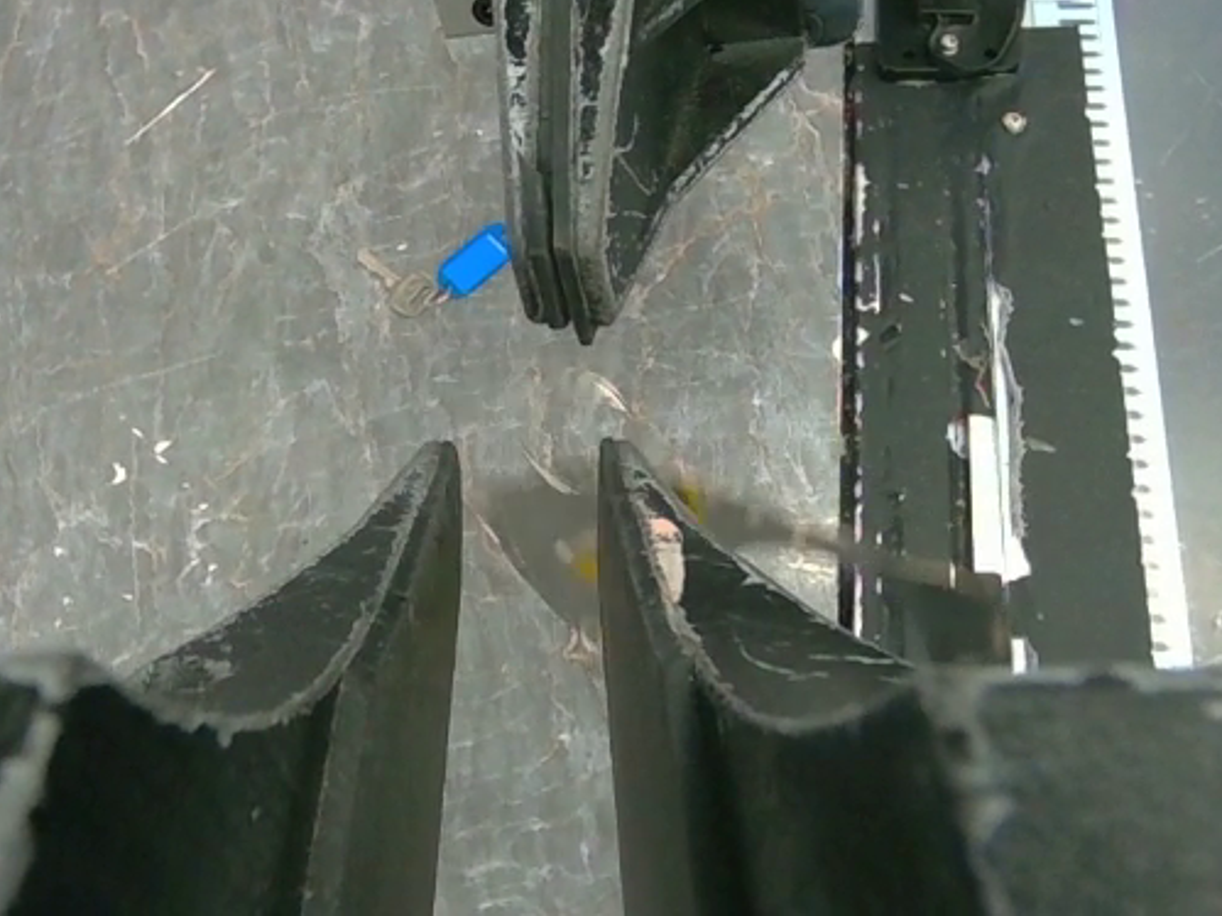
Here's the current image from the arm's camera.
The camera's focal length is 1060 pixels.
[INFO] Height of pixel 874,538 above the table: 0.0 centimetres
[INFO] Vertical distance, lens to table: 46.3 centimetres
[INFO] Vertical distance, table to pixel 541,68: 36.2 centimetres
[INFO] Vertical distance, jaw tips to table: 32.3 centimetres
